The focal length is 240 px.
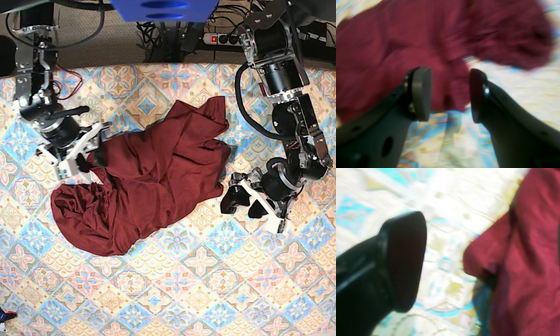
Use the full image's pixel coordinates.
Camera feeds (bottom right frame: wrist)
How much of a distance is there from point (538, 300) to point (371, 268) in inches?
6.42

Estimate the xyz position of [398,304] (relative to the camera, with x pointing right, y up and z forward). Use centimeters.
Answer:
(-1.7, -1.9, 9.2)

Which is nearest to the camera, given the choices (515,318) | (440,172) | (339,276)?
(339,276)

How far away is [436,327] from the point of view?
8.32 inches

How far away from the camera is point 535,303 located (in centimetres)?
20.0

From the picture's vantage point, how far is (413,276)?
10.0cm

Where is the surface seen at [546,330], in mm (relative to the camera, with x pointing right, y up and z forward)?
(86, -69, 197)

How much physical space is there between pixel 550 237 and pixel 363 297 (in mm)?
194

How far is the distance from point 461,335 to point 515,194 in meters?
0.158

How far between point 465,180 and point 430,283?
0.112m

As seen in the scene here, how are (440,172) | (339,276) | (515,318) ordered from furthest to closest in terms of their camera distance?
1. (440,172)
2. (515,318)
3. (339,276)

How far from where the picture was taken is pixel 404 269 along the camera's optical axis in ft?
0.307

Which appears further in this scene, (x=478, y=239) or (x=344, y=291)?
(x=478, y=239)

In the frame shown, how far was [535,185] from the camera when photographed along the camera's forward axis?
0.237 metres

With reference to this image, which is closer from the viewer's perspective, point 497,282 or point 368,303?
point 368,303

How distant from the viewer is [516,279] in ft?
0.685

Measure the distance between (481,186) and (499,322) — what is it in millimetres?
141

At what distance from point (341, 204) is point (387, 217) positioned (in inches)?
1.43

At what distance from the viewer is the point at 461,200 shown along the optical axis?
0.242 meters

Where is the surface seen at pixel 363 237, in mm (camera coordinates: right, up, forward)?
(-68, 12, 217)

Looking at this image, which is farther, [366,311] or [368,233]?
[368,233]

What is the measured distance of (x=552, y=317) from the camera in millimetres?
200

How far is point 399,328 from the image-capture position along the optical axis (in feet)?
0.678
